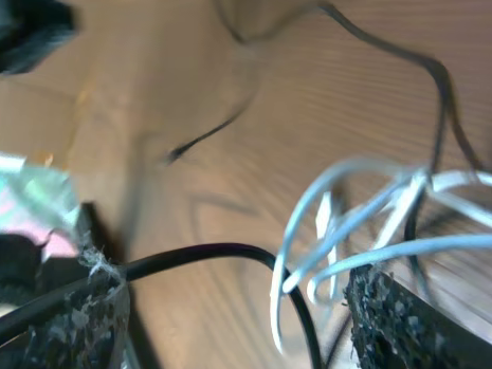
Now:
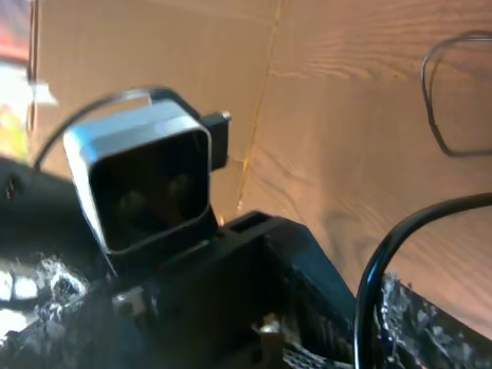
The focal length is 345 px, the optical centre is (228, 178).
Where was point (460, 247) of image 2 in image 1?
[228, 147]
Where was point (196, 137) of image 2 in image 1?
moved
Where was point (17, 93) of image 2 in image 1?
out of view
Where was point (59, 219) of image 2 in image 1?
out of view
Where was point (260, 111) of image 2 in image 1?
[99, 46]
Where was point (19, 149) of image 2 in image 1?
out of view
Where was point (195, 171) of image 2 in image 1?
moved
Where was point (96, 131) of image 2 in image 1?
moved
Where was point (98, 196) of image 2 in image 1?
moved
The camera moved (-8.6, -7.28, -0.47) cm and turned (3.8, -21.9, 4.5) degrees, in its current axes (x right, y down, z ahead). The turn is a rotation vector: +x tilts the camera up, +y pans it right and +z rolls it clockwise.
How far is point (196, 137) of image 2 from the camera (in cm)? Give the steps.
Match in image 1: it moved, so can't triangulate
Depth by eye ~ 11.5 cm
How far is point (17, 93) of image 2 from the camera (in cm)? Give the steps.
Match in image 1: out of view, so can't triangulate
Depth by eye ~ 81.4 cm
